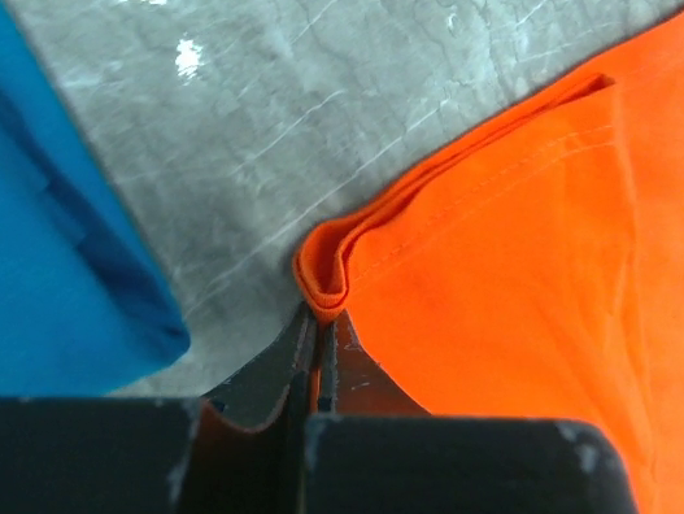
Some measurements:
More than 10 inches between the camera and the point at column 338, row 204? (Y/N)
N
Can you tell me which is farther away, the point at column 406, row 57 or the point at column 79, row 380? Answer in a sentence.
The point at column 406, row 57 is deeper.
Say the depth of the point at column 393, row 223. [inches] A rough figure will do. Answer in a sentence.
Its depth is about 6 inches.
